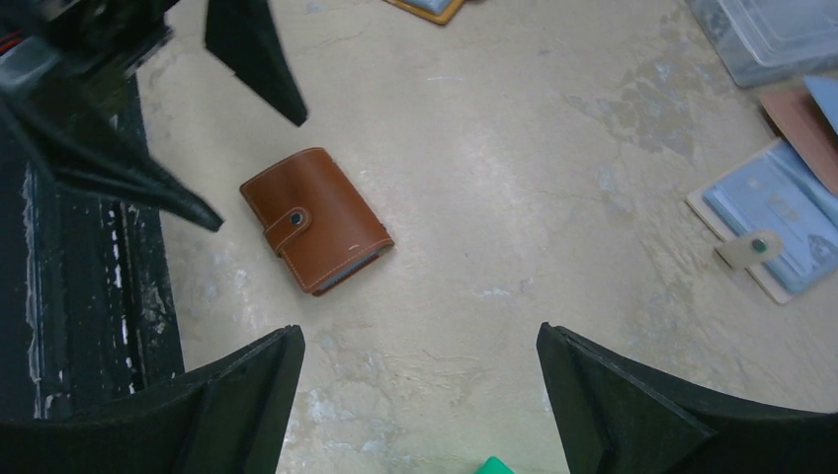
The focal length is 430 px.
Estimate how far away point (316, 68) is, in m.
0.403
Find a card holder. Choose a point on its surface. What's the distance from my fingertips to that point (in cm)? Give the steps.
Where the fingertips would meet: pixel (419, 347), depth ~ 14.6 cm
Card holder: pixel (327, 236), depth ~ 31.7 cm
Forward = object depth - fingertip depth = 31.7 - 14.6 = 17.1 cm
Right of the fingertips ~ -7.1 cm
Down from the fingertips ~ -4.0 cm
Straight-line distance = sqrt(forward**2 + right**2 + down**2) = sqrt(17.1**2 + (-7.1)**2 + (-4.0)**2) = 18.9 cm
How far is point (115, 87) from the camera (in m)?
0.216
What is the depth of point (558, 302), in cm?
32.1
